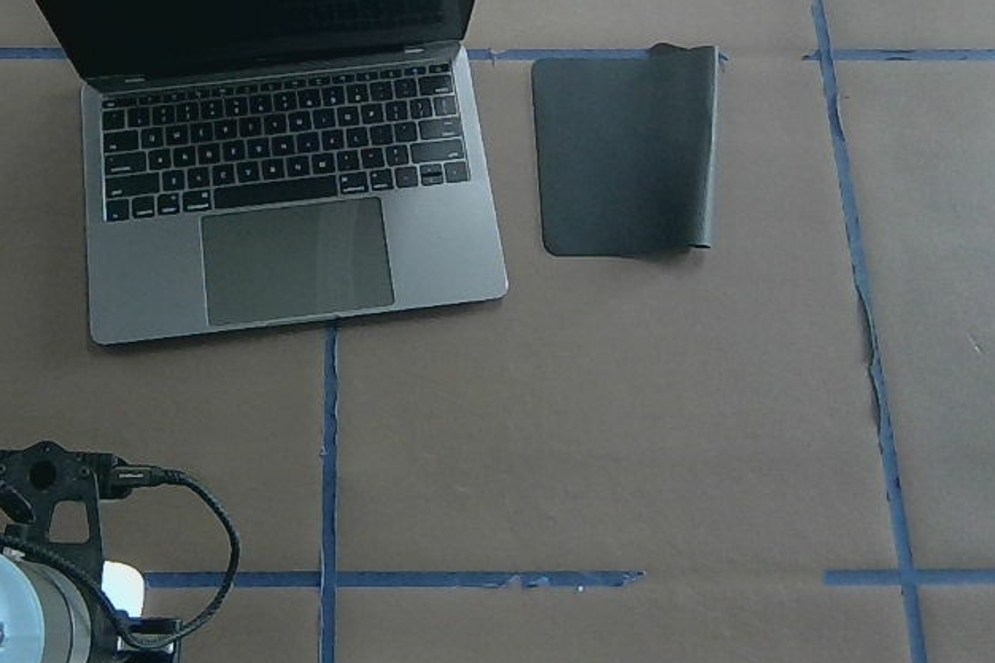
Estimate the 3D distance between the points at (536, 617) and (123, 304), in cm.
36.4
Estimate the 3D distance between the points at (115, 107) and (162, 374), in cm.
21.3
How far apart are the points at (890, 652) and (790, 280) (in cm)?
25.9
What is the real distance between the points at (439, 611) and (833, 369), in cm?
33.8
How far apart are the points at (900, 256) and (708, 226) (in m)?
0.15
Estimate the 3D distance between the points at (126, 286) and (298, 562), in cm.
23.2
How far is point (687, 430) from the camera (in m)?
0.79
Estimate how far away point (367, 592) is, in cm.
75.7
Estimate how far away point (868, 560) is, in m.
0.76
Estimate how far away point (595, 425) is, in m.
0.80
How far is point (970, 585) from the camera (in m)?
0.76
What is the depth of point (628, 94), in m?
0.89
